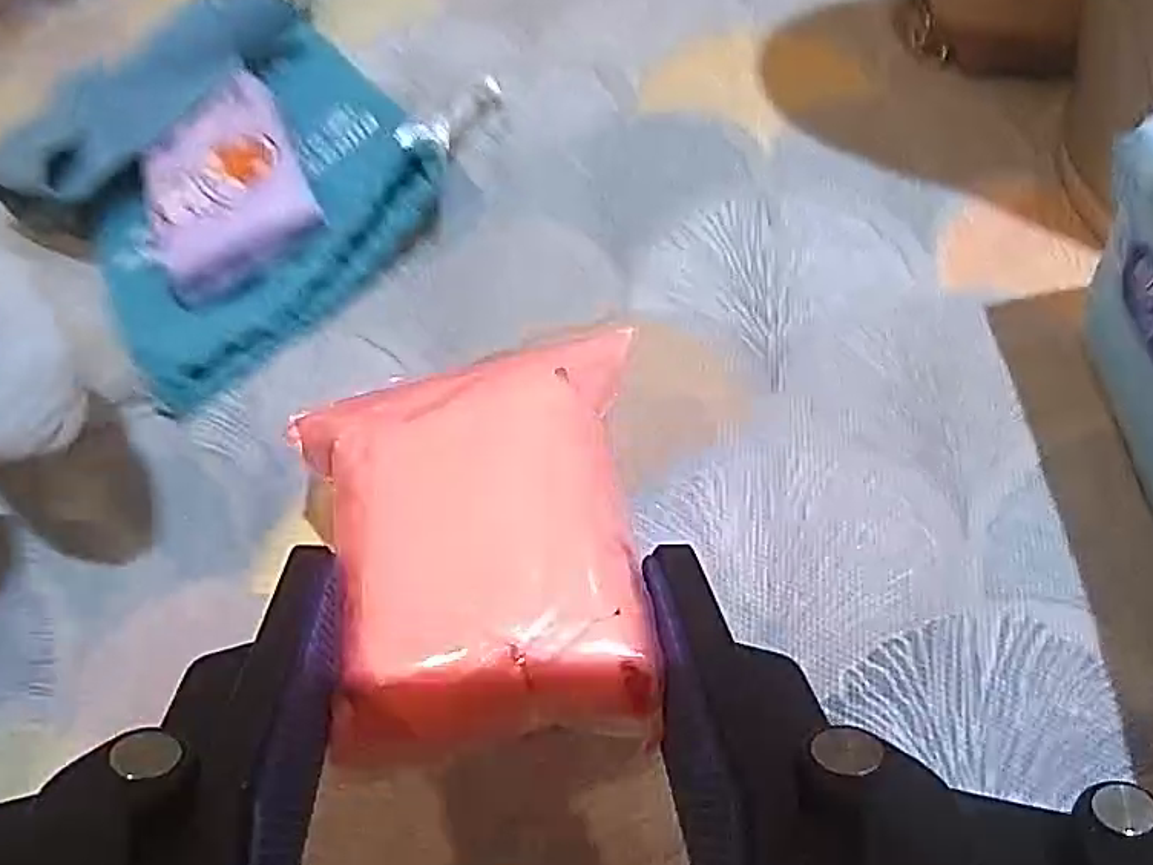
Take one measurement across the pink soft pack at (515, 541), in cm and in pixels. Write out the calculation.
Physical size ≈ 3.4 cm
Endpoints: (339, 563), (630, 528)
Size in pixels = √((630 − 339)² + (563 − 528)²) = 293 px
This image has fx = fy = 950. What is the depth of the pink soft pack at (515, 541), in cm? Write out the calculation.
Distance = focal length × physical size / size in pixels = 950 × 3.4 / 293 = 11.0 cm
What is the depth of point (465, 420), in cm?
11.7
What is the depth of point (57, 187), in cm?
24.1
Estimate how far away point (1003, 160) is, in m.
0.18
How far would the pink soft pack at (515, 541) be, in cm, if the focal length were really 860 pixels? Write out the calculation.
Distance = focal length × physical size / size in pixels = 860 × 3.4 / 293 = 10.0 cm
